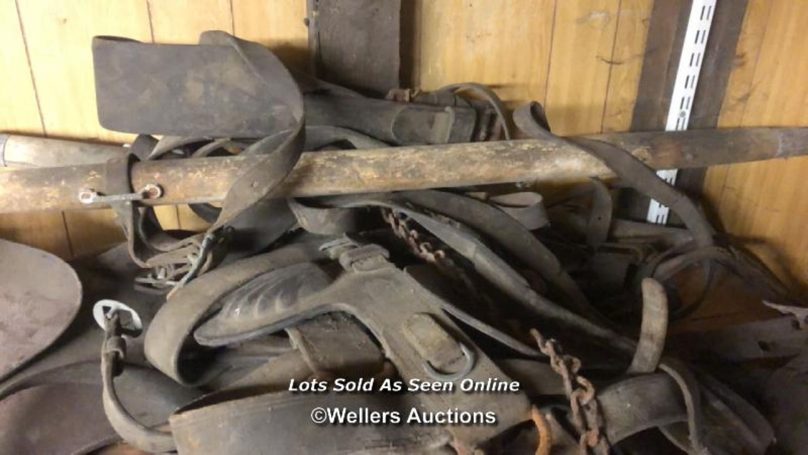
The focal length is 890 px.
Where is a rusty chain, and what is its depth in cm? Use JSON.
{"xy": [577, 397], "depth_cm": 94.0}
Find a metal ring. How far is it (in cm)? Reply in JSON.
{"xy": [113, 309], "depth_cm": 113.8}
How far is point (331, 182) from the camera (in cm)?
120.4
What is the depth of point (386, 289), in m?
1.07
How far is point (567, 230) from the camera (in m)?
1.55
